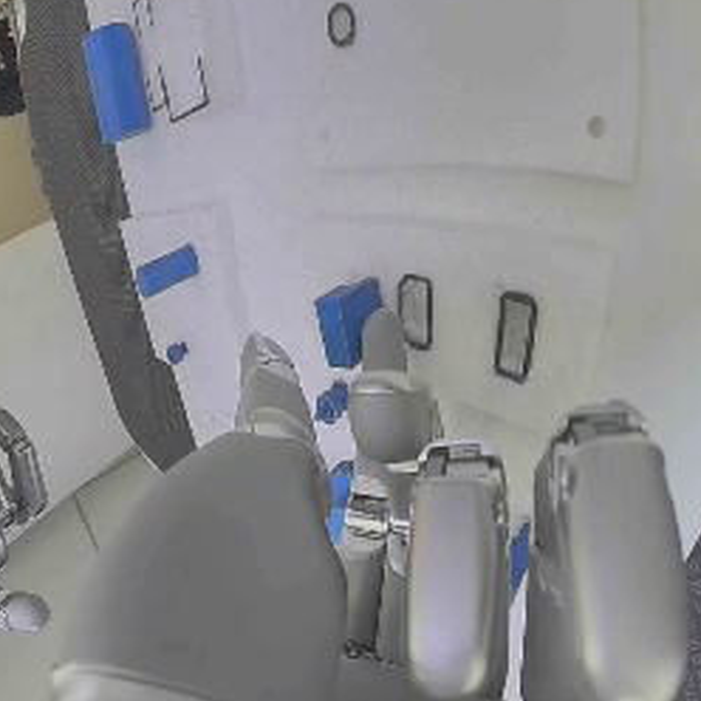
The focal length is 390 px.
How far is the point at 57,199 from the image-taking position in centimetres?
41.7

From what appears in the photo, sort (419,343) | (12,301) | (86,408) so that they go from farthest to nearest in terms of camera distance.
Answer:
(86,408) > (12,301) > (419,343)

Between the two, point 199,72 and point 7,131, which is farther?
point 7,131

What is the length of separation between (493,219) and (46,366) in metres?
1.488

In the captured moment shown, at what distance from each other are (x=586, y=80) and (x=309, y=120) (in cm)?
9.6

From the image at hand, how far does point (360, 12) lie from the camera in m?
0.110

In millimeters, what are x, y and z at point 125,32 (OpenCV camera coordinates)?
(-128, -161, 184)

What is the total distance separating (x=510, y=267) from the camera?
0.111m

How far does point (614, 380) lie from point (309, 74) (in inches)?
5.13

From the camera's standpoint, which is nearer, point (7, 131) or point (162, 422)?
point (162, 422)

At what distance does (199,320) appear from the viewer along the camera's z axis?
0.785 feet

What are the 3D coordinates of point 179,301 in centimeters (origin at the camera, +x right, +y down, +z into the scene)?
(-11.6, -3.0, 24.7)

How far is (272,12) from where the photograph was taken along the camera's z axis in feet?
0.433

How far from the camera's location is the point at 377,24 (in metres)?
0.109

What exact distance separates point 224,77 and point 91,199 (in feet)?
0.933

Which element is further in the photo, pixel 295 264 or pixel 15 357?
pixel 15 357

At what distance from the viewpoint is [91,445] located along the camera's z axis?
128.3cm

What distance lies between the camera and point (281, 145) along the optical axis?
15.4 centimetres

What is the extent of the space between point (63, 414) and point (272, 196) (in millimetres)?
1456

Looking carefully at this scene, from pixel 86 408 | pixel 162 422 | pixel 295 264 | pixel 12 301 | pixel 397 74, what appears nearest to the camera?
pixel 397 74

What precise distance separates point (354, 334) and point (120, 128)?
185 millimetres

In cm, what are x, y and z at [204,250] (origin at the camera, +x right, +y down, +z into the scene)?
(-8.0, -4.7, 20.4)

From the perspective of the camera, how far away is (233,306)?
0.212m
